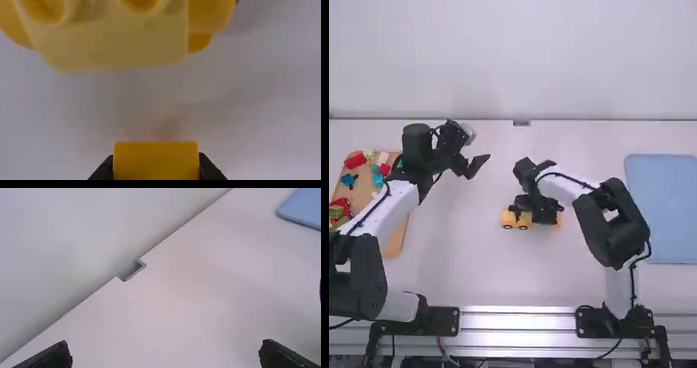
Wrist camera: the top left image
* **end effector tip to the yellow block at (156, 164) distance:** 1.8 centimeters.
